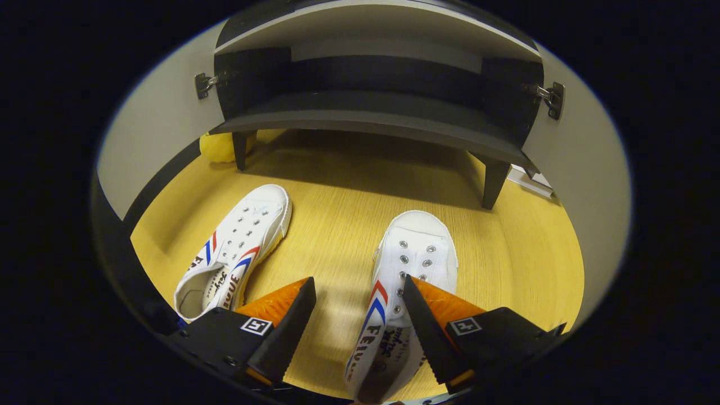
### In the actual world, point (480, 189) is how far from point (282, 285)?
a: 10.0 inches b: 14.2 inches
b

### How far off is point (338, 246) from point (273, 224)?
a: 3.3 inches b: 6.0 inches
a

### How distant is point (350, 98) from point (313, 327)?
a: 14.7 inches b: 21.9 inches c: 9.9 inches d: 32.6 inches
a

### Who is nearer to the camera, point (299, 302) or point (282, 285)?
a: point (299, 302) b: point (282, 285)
a

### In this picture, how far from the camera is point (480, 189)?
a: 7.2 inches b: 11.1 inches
b

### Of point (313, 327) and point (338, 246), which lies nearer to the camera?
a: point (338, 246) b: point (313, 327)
b

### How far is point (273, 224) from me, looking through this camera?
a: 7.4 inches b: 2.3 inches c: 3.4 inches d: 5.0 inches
a

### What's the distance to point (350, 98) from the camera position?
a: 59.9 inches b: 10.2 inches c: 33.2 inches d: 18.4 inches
b

